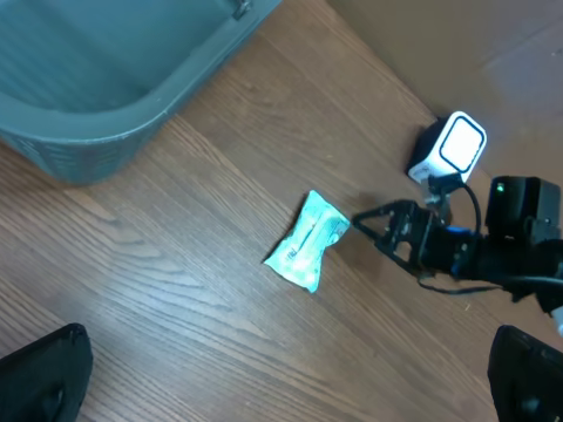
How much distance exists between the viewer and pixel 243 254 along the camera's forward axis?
0.522 m

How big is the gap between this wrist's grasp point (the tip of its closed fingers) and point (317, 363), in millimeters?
478

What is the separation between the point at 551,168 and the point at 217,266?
0.644 metres

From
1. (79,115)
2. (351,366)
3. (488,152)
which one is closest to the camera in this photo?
(79,115)

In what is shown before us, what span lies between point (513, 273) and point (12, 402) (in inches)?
17.63

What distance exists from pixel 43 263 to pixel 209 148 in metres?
0.246

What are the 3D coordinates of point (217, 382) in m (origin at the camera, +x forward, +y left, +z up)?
(0.473, 0.080, -0.214)

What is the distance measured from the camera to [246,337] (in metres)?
0.501

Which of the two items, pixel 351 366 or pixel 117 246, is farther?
pixel 351 366

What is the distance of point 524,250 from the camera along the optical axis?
398mm

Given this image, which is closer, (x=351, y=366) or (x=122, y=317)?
(x=122, y=317)

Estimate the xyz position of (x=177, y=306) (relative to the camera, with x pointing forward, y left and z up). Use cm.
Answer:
(47.3, 12.9, -11.9)

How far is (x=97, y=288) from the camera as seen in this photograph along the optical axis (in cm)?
44.0

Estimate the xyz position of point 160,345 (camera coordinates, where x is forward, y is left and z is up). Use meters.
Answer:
(0.455, 0.145, -0.161)

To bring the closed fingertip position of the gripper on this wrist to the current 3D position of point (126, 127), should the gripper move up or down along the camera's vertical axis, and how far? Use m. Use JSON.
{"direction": "up", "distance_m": 0.098}

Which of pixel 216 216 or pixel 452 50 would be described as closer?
pixel 216 216

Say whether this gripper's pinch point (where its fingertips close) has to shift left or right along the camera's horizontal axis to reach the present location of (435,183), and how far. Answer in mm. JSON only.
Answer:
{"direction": "right", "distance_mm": 212}

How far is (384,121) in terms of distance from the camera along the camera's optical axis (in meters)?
0.689

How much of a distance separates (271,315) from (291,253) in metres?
0.091

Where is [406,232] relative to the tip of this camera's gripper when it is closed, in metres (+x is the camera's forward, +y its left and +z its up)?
(0.369, -0.153, 0.007)

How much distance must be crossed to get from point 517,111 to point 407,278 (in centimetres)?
35.3

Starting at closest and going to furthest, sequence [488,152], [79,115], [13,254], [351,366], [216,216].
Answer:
[79,115]
[13,254]
[216,216]
[351,366]
[488,152]

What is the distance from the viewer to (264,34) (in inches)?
24.30

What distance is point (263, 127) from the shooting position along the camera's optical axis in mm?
579

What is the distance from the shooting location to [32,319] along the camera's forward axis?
0.408m

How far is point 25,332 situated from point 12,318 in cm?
2.0

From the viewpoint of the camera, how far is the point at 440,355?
24.79 inches
